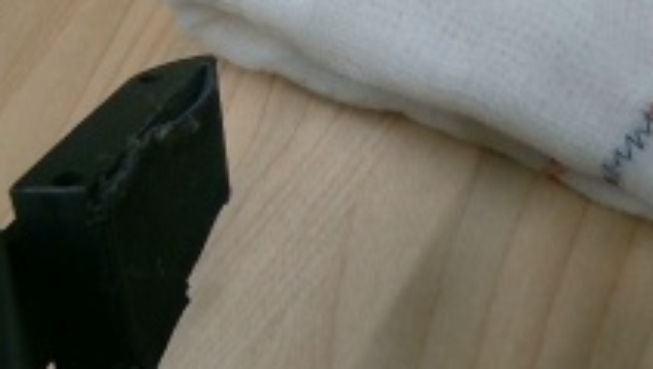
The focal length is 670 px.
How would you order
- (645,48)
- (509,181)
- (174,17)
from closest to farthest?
(645,48) < (509,181) < (174,17)

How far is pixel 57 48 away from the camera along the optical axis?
0.601ft

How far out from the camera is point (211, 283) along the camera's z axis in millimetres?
149

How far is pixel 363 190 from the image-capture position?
0.14 metres

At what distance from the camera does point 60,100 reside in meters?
0.18

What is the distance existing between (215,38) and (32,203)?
9.5cm

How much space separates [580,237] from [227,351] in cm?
7.4

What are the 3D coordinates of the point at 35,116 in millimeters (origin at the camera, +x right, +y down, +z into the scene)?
(-73, -18, 179)

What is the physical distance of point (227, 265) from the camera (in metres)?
0.15

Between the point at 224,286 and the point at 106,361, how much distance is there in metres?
0.07

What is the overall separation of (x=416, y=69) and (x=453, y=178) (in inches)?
1.00

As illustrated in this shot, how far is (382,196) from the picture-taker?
0.14m

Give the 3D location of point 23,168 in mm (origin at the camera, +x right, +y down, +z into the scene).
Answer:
(-73, -4, 175)

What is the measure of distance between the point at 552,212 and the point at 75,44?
12.9 centimetres

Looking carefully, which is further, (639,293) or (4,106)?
(4,106)

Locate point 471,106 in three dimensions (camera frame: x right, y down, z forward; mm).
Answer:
(28, -15, 123)

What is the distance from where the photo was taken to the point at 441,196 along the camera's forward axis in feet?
0.45

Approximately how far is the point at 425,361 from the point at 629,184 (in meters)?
0.05

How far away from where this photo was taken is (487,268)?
0.13m

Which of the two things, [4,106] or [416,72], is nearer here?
[416,72]

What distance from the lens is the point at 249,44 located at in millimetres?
154

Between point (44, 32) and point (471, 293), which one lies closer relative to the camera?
point (471, 293)

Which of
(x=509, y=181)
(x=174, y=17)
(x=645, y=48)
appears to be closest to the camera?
(x=645, y=48)
